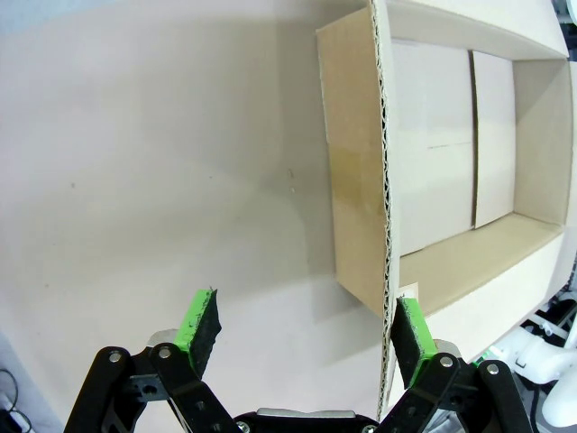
At what distance from the camera does pixel (504, 77) appear? Report lengths in centimetres.
Answer: ~37.3 centimetres
Is pixel (135, 87) nearer than 30 centimetres to the camera or not? Reply YES or NO.
Answer: YES
Pixel (110, 334) is less than 68 centimetres from camera, true? Reply YES or NO.
Answer: YES
I need to know if pixel (184, 310) is closer than 14 centimetres to the camera. Reply YES or NO.
Answer: NO
Could you estimate how far pixel (492, 34) is from the camera? Report lengths in centimetres.
Answer: ~24.4 centimetres
Now find how far pixel (492, 34) is from pixel (504, 77). Report lengths in centimetres.
Answer: ~17.2 centimetres
What depth would a depth sensor at the camera report for pixel (559, 212)? Report lengths in centimetres.
Answer: ~36.3 centimetres
